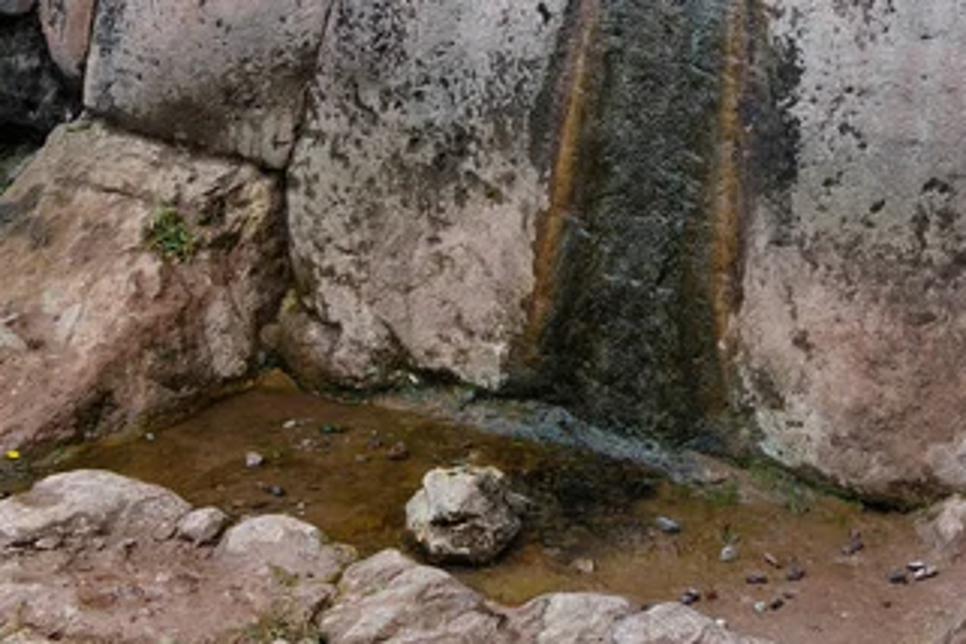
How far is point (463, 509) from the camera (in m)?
3.023
